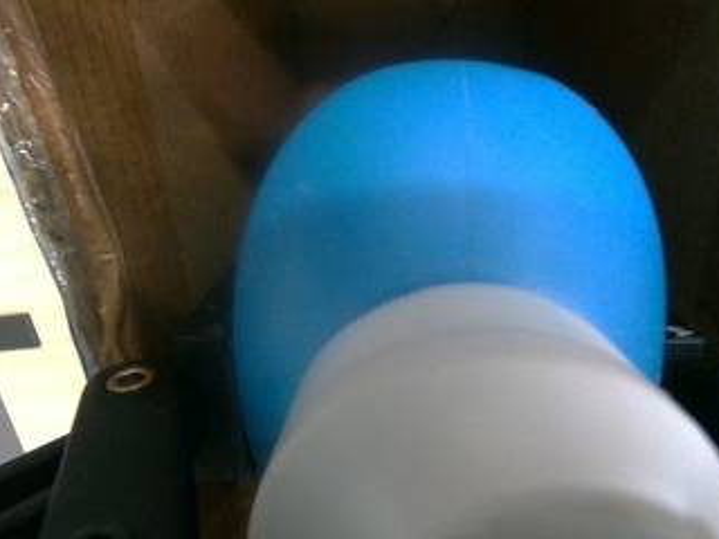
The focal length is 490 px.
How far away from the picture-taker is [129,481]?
0.066 meters

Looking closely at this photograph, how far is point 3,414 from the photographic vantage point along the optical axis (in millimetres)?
1114

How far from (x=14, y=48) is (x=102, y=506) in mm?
55

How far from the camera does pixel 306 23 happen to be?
19.7cm

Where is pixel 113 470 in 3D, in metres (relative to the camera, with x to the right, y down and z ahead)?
(-0.034, 0.028, 0.067)

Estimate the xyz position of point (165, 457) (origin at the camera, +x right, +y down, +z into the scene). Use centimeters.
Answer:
(-2.8, 2.7, 7.0)

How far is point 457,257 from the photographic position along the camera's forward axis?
7.6 centimetres

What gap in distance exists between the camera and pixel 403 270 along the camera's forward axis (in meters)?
0.077

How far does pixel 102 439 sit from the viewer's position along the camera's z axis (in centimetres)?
7.3

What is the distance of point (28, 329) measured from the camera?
0.276 m

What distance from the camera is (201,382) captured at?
0.091m

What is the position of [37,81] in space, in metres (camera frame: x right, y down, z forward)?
(-0.037, -0.022, 0.056)

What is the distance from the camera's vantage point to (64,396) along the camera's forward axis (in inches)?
11.45
